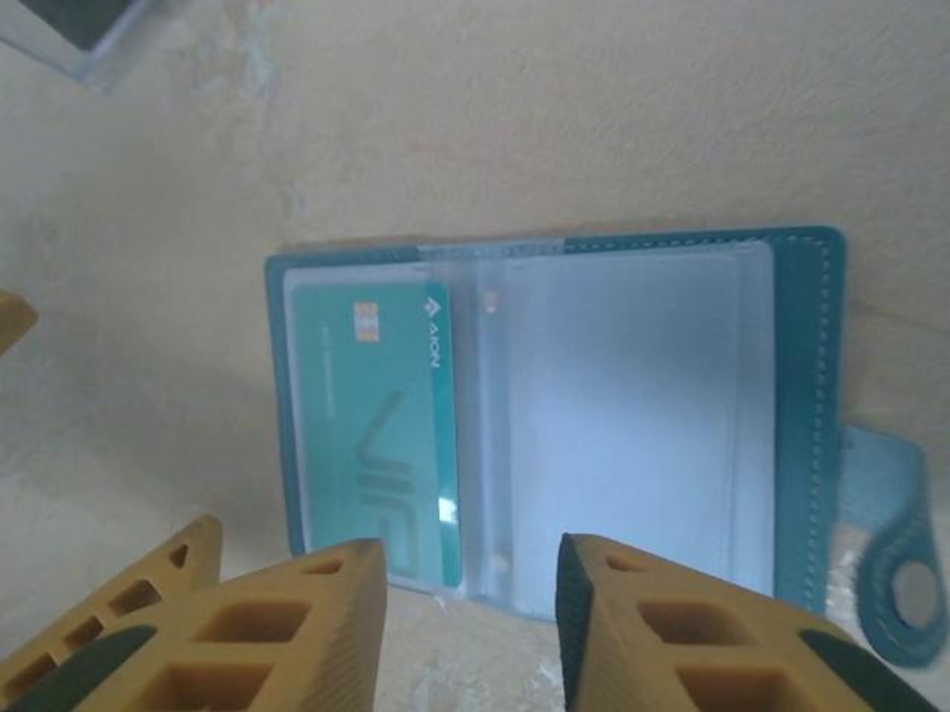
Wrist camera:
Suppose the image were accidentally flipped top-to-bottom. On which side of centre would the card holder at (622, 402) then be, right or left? Right.
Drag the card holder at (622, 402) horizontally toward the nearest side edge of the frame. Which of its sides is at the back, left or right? Left.
